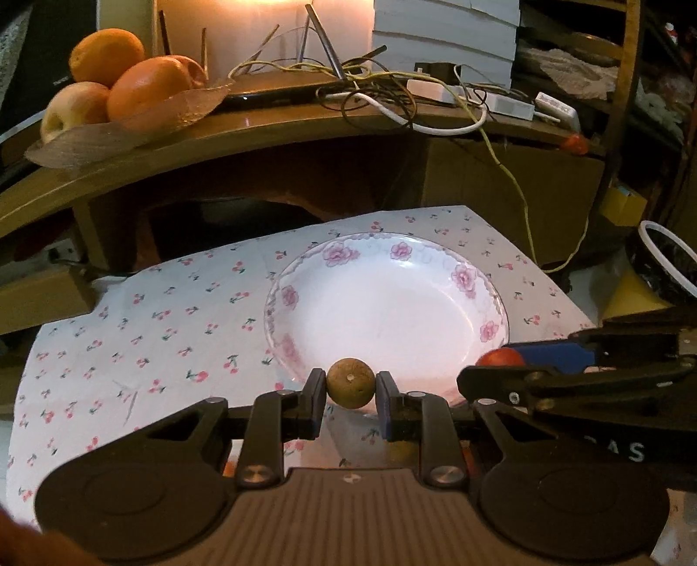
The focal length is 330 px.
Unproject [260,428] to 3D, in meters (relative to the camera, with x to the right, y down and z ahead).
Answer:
(-0.024, 0.034, 0.080)

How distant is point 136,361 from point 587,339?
0.32 metres

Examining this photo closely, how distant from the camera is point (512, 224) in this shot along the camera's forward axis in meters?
0.47

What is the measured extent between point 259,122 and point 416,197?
0.746 ft

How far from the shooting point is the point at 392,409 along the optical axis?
0.10 meters

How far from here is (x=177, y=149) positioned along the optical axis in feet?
0.78

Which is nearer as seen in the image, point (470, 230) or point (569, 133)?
point (470, 230)

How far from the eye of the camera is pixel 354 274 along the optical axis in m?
0.29

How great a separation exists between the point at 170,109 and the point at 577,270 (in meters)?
1.02

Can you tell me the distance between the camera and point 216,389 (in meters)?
0.22

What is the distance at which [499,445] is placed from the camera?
0.220 ft

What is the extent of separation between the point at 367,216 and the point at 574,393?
0.32 metres

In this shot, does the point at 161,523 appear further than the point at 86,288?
No

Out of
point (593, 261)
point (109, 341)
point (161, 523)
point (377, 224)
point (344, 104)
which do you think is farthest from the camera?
point (593, 261)

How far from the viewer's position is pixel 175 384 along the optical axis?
0.22 m

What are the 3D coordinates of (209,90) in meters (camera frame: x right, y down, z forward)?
(-0.123, -0.183, 0.218)

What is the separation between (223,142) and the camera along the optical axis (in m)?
0.26

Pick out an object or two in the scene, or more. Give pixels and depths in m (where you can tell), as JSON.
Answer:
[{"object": "tomato", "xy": [499, 358], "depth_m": 0.146}, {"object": "wooden shelf", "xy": [278, 126], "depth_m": 0.269}, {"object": "dark bowl", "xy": [666, 266]}, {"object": "small round brown fruit", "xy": [351, 382], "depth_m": 0.139}]
